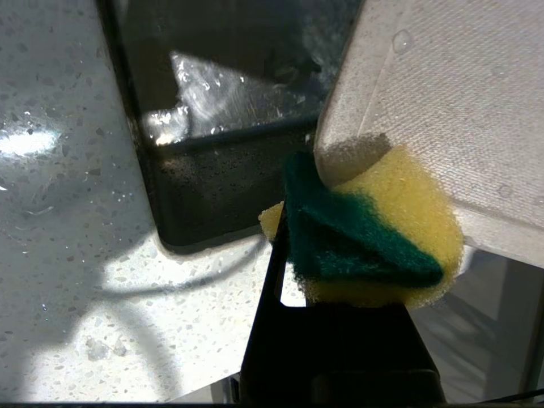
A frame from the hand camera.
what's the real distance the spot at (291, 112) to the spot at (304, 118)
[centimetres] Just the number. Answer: 0.9
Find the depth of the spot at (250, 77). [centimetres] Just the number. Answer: 20.5
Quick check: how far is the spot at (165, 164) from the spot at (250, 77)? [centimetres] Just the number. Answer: 6.6
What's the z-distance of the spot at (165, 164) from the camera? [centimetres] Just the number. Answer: 20.0
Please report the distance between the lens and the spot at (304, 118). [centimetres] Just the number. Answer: 22.4
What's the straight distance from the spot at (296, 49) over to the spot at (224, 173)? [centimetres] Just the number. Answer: 8.1
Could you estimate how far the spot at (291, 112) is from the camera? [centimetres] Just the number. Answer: 21.9
